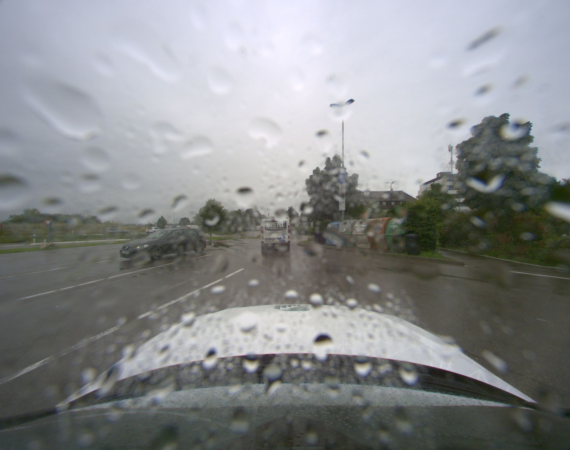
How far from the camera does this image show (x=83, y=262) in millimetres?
9459

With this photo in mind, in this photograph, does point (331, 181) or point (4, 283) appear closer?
point (4, 283)

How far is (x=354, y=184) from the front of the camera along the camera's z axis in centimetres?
1881

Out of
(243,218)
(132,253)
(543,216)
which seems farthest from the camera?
(243,218)

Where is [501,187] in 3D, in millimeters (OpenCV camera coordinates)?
(10115, -1683, 10169)

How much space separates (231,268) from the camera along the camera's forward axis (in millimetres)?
7736

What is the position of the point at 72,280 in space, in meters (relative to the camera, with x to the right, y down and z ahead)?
(-6.31, 1.64, 6.22)

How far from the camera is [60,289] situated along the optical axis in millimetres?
5466

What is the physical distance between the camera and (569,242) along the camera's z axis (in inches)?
265

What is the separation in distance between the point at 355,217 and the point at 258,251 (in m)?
7.31

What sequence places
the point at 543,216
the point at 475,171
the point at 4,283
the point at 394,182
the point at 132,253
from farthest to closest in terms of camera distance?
1. the point at 394,182
2. the point at 475,171
3. the point at 132,253
4. the point at 543,216
5. the point at 4,283

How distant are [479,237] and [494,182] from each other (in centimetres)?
450

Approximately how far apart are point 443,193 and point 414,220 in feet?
61.6

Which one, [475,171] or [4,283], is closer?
[4,283]

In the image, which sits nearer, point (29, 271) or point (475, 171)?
point (29, 271)

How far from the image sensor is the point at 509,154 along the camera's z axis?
9747 millimetres

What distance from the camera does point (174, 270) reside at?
7424mm

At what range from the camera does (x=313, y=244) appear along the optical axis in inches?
609

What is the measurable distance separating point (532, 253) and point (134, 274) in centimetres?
1408

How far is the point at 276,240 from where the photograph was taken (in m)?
13.0

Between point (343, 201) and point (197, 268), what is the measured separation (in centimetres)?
1136

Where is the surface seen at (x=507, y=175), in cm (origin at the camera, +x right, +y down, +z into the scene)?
(987, -215, 964)

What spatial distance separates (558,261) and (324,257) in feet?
25.6
